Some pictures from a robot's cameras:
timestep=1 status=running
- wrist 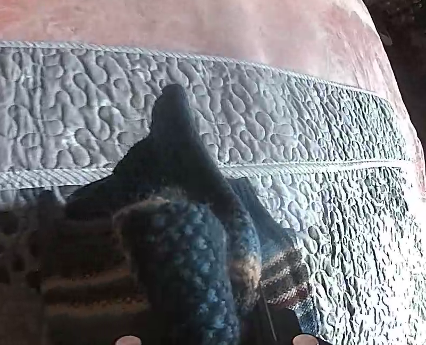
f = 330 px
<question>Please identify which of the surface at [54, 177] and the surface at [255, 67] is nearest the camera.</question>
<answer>surface at [54, 177]</answer>
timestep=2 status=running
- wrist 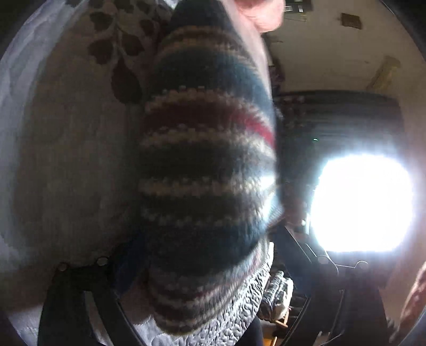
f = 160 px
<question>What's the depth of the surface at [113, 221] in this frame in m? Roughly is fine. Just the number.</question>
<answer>0.07</answer>
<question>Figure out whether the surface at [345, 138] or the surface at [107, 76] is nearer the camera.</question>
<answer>surface at [107, 76]</answer>
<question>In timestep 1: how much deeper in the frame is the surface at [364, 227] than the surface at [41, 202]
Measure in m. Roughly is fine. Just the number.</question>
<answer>0.23</answer>
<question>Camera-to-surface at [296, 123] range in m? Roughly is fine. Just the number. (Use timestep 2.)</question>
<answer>2.09</answer>
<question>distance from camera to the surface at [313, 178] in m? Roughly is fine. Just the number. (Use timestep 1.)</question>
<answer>0.46</answer>
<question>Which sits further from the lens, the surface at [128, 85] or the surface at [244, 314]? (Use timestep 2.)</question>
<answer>surface at [244, 314]</answer>
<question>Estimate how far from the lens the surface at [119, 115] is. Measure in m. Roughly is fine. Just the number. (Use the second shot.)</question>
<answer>0.07</answer>
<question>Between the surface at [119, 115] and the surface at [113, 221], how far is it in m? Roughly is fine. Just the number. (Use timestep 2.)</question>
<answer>0.06</answer>
